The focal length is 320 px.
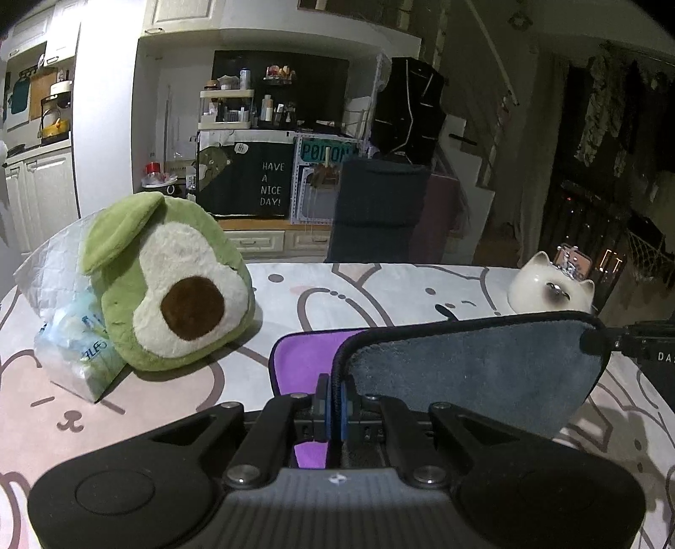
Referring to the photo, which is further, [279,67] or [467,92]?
[467,92]

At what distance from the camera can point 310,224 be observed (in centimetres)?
202.8

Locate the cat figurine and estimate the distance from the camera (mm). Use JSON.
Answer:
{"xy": [550, 289], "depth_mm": 449}

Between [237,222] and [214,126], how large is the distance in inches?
25.48

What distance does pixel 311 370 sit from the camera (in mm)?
335

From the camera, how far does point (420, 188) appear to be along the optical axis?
3.818 feet

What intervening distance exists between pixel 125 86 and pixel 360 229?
62.45 inches

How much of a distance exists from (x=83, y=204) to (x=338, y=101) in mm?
1878

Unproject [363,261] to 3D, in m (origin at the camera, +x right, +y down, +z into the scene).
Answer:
(0.115, -0.196, 1.298)

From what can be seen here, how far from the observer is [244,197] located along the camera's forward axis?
1.863 metres

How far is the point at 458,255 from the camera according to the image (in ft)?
8.152

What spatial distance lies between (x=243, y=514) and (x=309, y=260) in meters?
2.142

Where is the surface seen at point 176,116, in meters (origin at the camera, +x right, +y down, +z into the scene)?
(-1.109, -1.331, 1.688)

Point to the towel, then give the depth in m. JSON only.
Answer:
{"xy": [476, 368], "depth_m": 0.191}

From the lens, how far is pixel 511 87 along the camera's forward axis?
165.6cm

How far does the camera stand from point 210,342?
1.012 feet

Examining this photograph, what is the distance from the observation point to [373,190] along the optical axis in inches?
44.26

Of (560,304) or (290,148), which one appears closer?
(560,304)

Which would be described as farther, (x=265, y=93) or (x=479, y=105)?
(x=479, y=105)

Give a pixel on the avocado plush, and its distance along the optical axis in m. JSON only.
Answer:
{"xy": [169, 283], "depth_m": 0.274}
